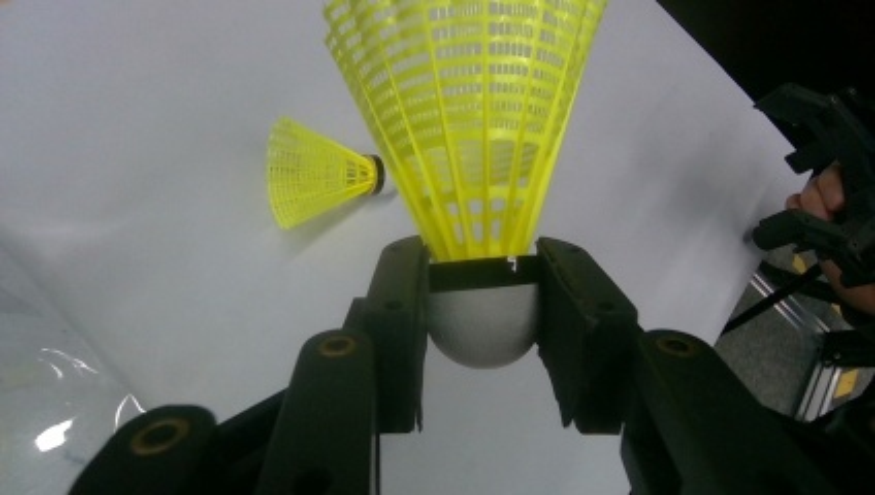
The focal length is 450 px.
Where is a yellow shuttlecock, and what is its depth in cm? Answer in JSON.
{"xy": [320, 174], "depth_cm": 25.1}
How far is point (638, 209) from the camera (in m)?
0.376
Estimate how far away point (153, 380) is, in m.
0.236
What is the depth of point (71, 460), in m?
0.216
